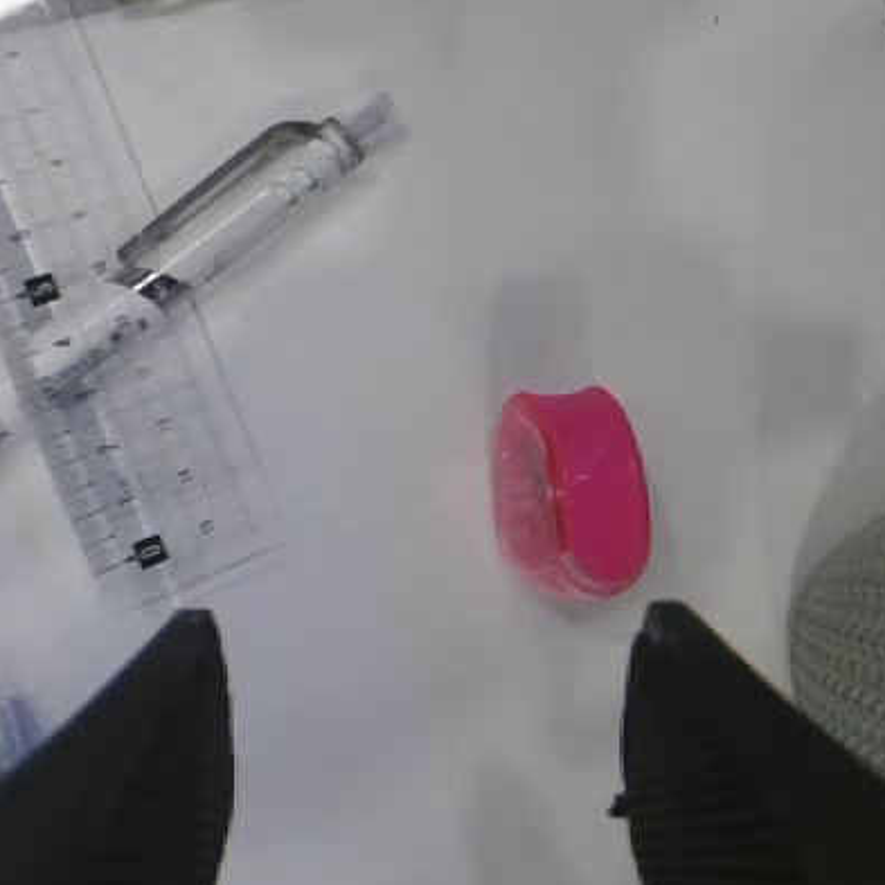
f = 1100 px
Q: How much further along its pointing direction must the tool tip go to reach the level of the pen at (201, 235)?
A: Along where the gripper points, the separation between its tips and the pen at (201, 235) is 10.1 cm.
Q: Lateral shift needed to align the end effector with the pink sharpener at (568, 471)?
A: Measured sideways from the fingers, the position of the pink sharpener at (568, 471) is 2.7 cm right.
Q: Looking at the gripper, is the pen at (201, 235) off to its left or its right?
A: Relative to the gripper, the pen at (201, 235) is on the left.
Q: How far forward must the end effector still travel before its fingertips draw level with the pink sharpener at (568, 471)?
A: Measured along the approach axis, the fingertips are short of the pink sharpener at (568, 471) by 7.3 cm.
